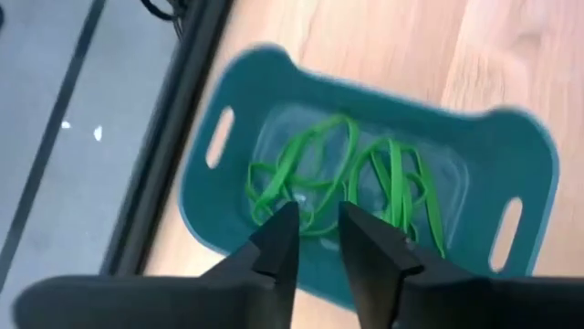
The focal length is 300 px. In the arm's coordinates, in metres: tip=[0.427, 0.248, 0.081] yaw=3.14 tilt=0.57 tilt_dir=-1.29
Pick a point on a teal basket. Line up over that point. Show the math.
Teal basket: at (489, 154)
Going straight down, the gripper lands at: (333, 221)
Gap right in the image ~ 0.081 m
Gap up in the image ~ 0.032 m
Image right, in the arm's axes = (cos(yaw), sin(yaw)) = (cos(3.14), sin(3.14)) = (-1.000, 0.002)
Image up, in the arm's axes = (-sin(yaw), cos(yaw)) = (-0.002, -1.000)
Move = gap right * image right + gap up * image up = 0.081 * (-1.000, 0.002) + 0.032 * (-0.002, -1.000) = (-0.081, -0.032) m
New position = tip + move = (0.427, 0.248) + (-0.081, -0.032) = (0.346, 0.216) m
Distance to move = sqrt((-0.081)**2 + (-0.032)**2) = 0.087 m
Lined up already (within 0.02 m)? 0.087 >= 0.02, so no
